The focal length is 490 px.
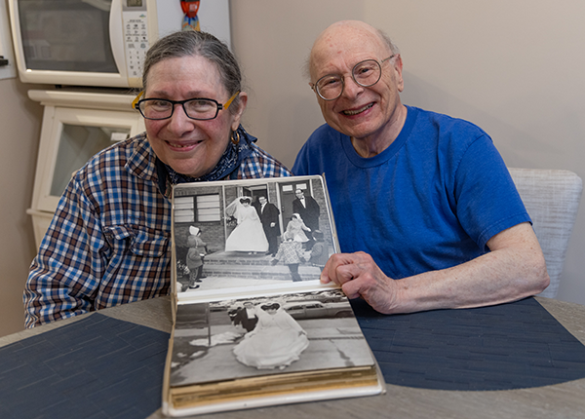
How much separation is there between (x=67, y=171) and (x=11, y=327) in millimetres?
742

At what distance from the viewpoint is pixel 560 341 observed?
716 millimetres

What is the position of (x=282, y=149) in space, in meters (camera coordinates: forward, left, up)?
(1.99, 0.04, 0.25)

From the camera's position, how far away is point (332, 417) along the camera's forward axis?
1.83ft

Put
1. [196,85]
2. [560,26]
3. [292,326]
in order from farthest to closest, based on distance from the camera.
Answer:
[560,26]
[196,85]
[292,326]

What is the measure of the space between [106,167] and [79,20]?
959 millimetres

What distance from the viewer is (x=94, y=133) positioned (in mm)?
1948

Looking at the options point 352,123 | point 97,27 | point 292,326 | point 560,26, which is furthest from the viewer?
point 97,27

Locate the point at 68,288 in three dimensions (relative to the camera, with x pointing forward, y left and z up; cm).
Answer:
(103, 47, -17)

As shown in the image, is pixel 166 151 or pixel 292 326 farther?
pixel 166 151

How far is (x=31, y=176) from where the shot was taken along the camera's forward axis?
6.93ft

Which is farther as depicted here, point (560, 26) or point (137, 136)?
point (560, 26)

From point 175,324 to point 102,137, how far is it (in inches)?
56.4

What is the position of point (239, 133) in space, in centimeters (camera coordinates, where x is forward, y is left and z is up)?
(115, 13, 18)

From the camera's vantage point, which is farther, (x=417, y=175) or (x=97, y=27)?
(x=97, y=27)

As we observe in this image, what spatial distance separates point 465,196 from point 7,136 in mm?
1834

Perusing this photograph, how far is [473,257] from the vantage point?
3.61 ft

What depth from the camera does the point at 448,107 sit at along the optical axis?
62.3 inches

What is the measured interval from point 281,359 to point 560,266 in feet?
3.06

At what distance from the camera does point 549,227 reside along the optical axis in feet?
3.96

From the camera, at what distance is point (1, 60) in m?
1.92

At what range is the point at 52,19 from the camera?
1803mm

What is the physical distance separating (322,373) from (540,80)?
1.22m
